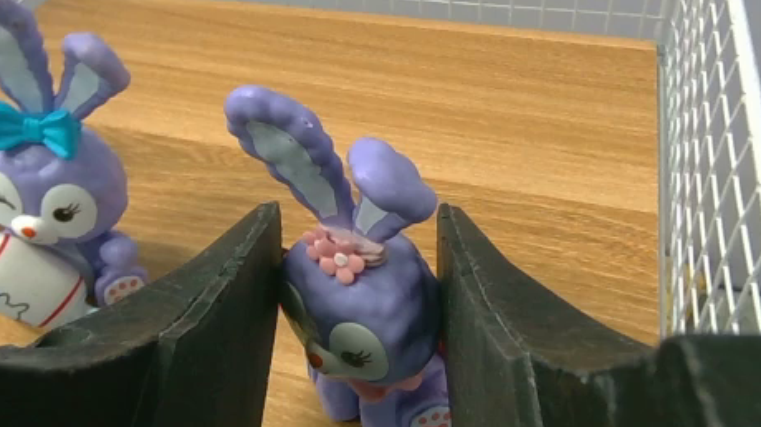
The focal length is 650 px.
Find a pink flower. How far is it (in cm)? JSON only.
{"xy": [338, 259], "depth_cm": 12.1}
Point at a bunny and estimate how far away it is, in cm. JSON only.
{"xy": [50, 181], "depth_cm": 15.6}
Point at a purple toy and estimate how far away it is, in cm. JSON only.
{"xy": [359, 288], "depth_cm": 12.1}
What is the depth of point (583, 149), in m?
0.22
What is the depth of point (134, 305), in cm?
8.9
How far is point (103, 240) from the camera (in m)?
0.17
